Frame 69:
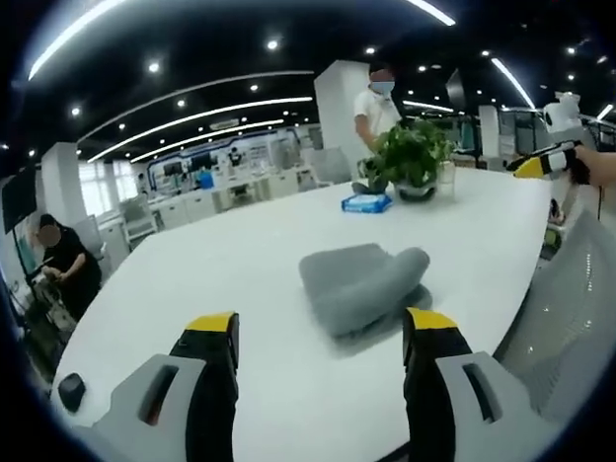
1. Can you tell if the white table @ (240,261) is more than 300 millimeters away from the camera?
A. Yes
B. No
A. Yes
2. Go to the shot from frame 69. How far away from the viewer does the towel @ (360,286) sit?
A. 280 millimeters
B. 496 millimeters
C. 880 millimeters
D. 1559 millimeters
A. 280 millimeters
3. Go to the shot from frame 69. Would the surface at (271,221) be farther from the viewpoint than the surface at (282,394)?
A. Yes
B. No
A. Yes
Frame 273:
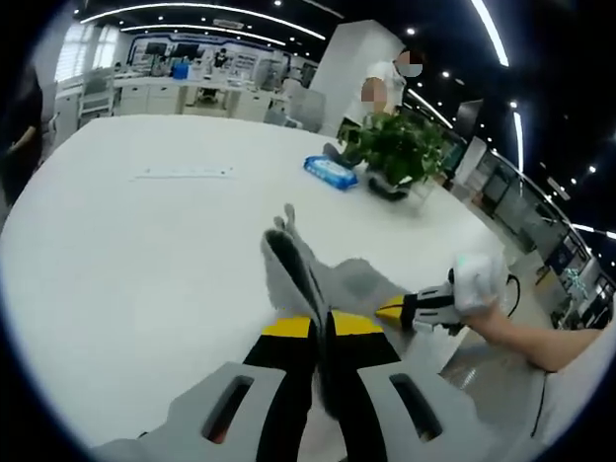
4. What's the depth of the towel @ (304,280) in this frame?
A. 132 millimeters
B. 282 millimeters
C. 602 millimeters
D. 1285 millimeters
A. 132 millimeters
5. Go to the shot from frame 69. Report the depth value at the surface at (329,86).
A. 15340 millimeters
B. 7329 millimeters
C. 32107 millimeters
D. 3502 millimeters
D. 3502 millimeters
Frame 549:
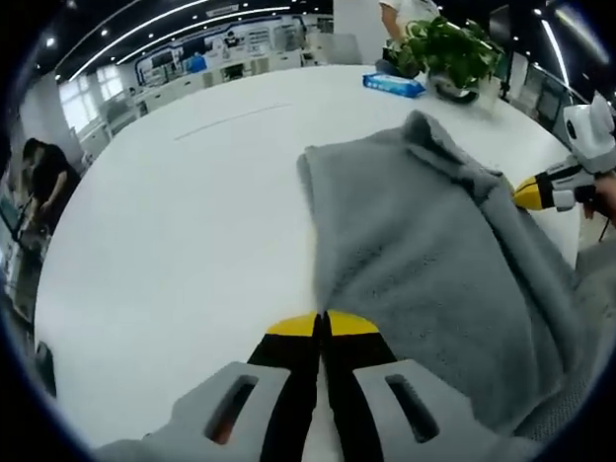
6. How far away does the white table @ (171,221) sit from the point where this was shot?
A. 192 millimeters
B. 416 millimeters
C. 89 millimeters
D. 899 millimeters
A. 192 millimeters
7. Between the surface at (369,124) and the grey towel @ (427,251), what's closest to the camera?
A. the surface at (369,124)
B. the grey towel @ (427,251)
B. the grey towel @ (427,251)
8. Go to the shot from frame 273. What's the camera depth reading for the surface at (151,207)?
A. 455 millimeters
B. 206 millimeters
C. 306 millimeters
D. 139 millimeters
C. 306 millimeters
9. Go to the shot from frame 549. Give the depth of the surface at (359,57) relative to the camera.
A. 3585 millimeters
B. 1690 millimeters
B. 1690 millimeters
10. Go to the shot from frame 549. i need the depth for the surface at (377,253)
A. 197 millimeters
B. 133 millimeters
B. 133 millimeters
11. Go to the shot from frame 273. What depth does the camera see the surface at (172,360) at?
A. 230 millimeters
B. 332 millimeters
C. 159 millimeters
C. 159 millimeters
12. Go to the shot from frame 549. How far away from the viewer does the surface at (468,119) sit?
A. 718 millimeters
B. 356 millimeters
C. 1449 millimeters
B. 356 millimeters
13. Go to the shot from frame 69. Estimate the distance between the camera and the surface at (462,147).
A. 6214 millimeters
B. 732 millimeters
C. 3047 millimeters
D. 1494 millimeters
D. 1494 millimeters
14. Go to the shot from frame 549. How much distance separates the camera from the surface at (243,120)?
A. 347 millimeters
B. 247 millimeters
A. 347 millimeters
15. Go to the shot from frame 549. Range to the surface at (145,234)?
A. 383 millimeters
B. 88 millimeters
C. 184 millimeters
C. 184 millimeters
